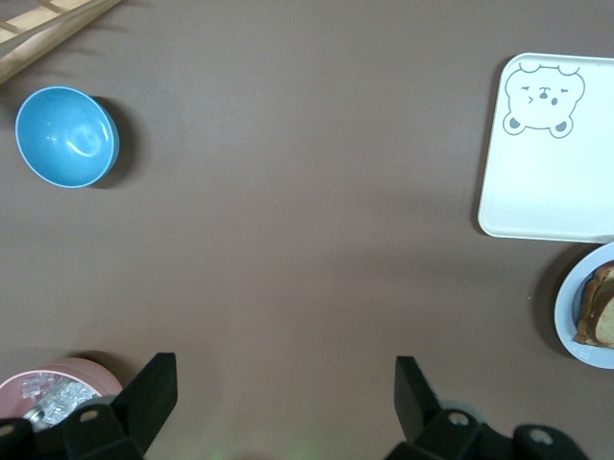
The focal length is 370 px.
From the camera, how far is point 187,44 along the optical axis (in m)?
0.53

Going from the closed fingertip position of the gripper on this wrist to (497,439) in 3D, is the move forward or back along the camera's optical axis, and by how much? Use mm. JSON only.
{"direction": "back", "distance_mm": 60}

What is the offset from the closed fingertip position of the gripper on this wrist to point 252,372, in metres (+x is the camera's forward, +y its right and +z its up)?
(0.472, -0.088, -0.175)

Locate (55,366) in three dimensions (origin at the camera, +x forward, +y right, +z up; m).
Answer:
(0.585, -0.405, -0.210)

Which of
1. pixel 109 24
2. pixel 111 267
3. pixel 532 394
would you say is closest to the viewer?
pixel 109 24

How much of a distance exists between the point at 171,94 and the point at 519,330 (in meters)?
0.67

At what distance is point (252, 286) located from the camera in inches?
23.78

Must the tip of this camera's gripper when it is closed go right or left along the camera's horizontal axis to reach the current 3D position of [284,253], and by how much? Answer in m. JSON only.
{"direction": "left", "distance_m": 0.030}

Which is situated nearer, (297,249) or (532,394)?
(297,249)

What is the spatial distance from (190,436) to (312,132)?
22.46 inches

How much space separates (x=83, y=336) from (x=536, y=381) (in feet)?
2.56

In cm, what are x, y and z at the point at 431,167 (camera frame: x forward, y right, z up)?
(56.3, 18.4, 10.2)

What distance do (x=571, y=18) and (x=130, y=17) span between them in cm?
61.9

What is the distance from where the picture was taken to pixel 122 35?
525mm

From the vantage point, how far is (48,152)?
0.54m

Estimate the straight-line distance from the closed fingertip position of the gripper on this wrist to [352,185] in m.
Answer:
0.43

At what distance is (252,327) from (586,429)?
62.2 cm

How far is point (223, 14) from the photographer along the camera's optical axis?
1.702ft

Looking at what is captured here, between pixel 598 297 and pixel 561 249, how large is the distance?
85mm

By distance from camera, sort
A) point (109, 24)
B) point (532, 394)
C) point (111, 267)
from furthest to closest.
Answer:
point (532, 394)
point (111, 267)
point (109, 24)

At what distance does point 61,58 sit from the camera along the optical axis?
0.53 metres

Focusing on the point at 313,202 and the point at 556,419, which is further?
the point at 556,419

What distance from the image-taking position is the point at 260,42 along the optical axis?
1.726 ft

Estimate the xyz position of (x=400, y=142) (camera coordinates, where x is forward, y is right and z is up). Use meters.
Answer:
(0.555, 0.135, 0.138)

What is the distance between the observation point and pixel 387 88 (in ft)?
1.77

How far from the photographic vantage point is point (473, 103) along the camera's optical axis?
0.54 meters

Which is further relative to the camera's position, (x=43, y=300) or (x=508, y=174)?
(x=43, y=300)
